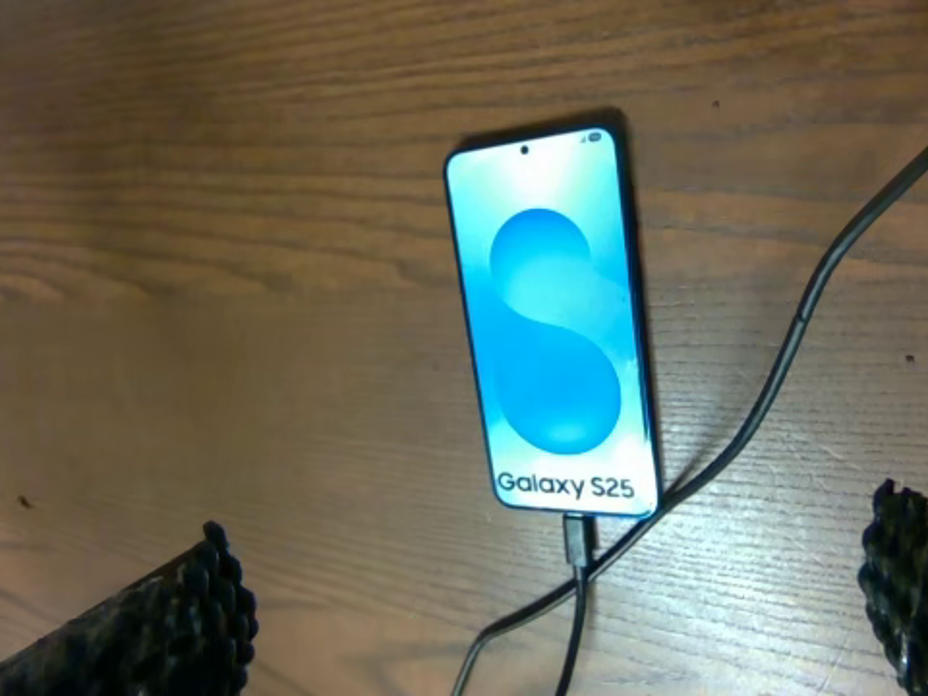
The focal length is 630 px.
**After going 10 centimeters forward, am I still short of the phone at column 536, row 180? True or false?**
True.

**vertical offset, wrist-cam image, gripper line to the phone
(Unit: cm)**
Up: 2.8 centimeters.

